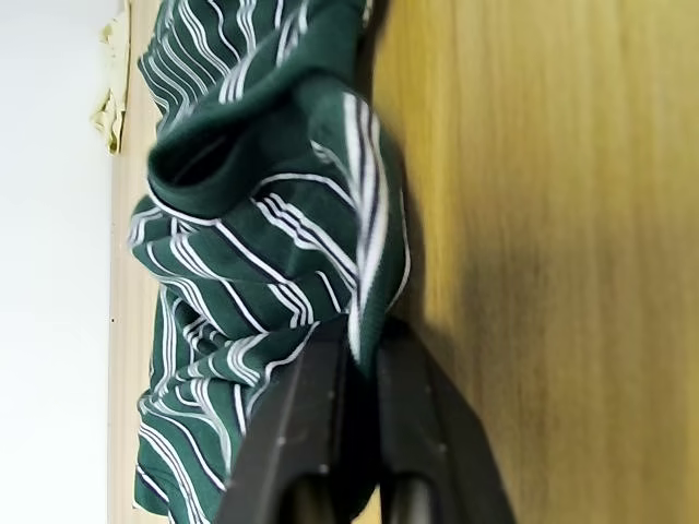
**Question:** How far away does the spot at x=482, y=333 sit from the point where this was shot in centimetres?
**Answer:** 7.8 cm

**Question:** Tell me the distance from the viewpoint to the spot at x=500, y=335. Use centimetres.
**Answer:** 7.5 cm

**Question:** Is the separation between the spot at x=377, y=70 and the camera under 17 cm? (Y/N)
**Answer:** Y

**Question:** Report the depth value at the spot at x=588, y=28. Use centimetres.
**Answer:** 6.4 cm

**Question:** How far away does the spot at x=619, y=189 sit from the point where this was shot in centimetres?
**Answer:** 6.1 cm

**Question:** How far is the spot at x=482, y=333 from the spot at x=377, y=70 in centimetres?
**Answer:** 8.6 cm

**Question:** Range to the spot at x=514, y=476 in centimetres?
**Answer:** 7.4 cm

